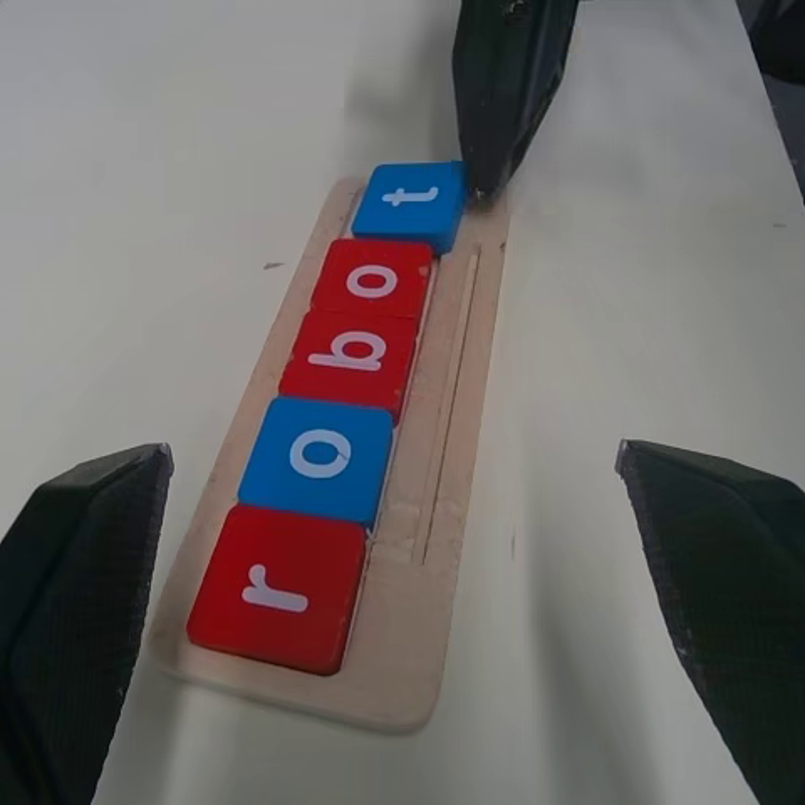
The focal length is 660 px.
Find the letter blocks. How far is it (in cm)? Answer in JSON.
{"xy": [341, 425], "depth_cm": 13.9}
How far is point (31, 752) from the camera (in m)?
0.063
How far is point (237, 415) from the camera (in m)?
0.151
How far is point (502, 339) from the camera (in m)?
0.168
